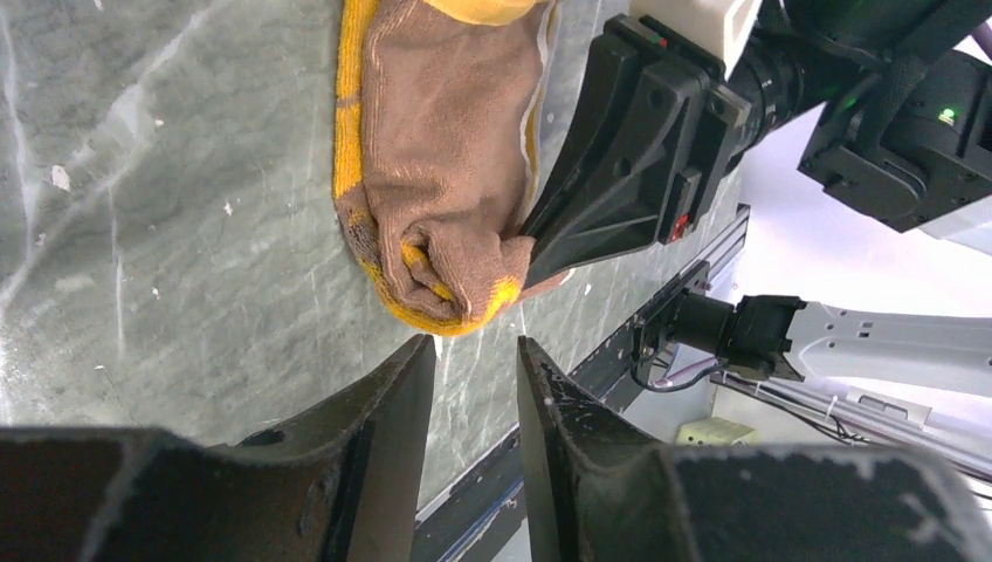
Q: Fingertips: closer than 29 centimeters to the towel seen at (442, 59)? True or false?
A: true
